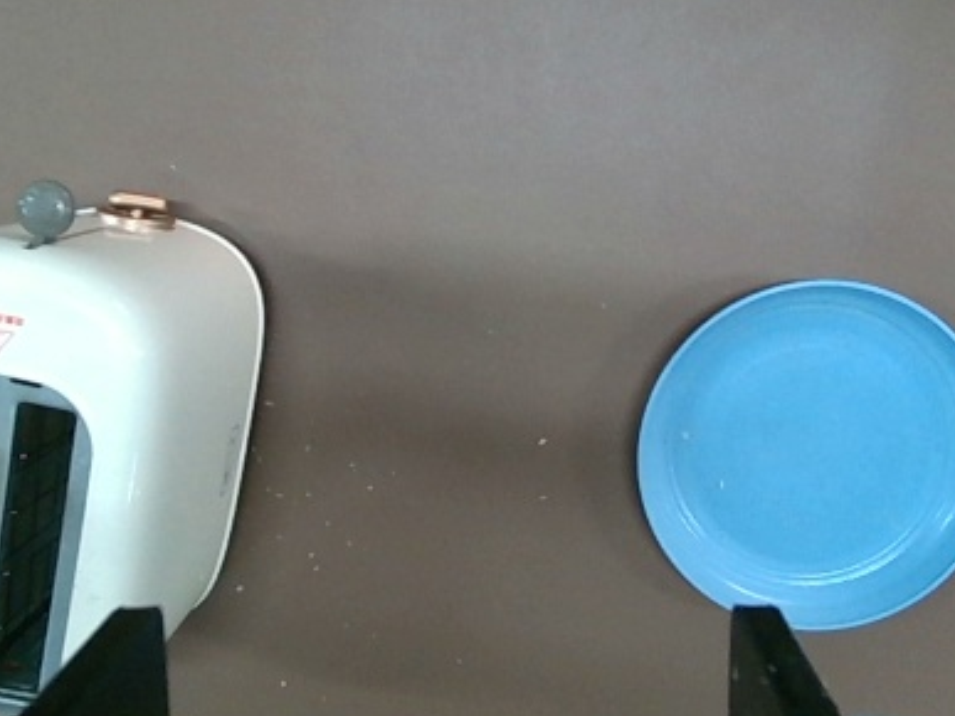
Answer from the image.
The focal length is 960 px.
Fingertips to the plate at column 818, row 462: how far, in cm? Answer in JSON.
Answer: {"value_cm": 42.0}
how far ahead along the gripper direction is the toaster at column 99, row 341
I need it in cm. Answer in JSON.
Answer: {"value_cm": 21.3}
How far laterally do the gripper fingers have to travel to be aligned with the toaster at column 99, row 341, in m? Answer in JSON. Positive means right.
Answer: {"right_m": -0.152}
